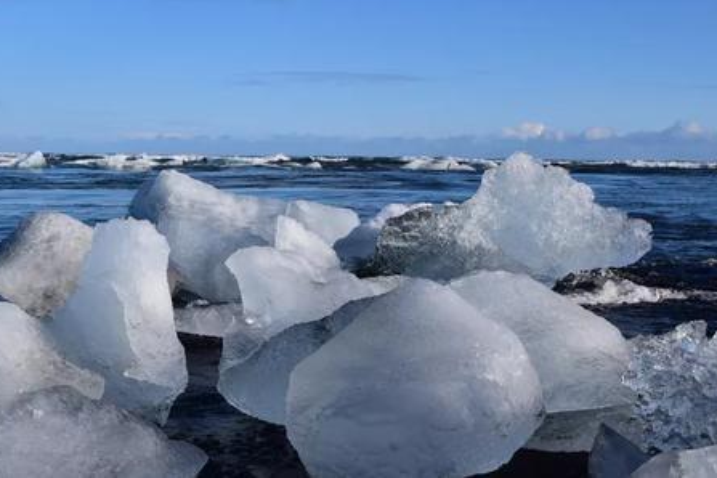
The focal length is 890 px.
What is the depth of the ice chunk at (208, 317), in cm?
385.2
